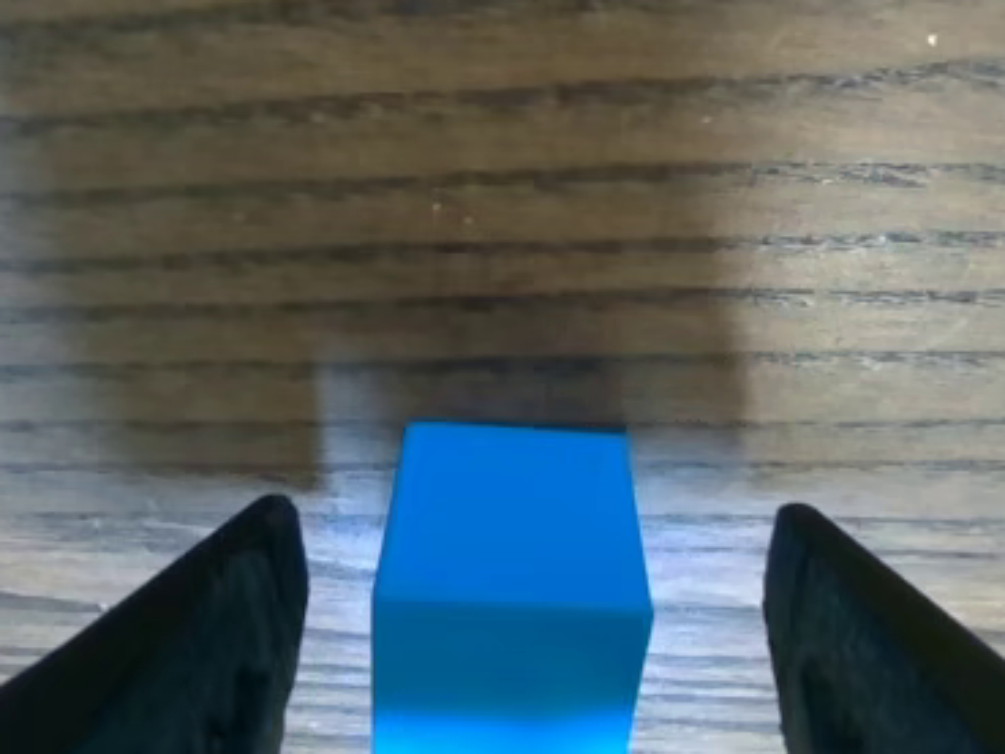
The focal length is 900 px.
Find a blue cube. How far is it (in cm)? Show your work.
Location: (510, 564)
Edge pixels: (374, 587), (646, 587)
Size in pixels = 646 - 374 = 272 px
Real size ≈ 2.6 cm
Depth = focal length * real size / size in pixels = 900 * 2.6 / 272 = 8.6 cm
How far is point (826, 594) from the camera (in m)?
0.079
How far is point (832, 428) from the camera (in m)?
0.106
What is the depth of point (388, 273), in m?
0.096
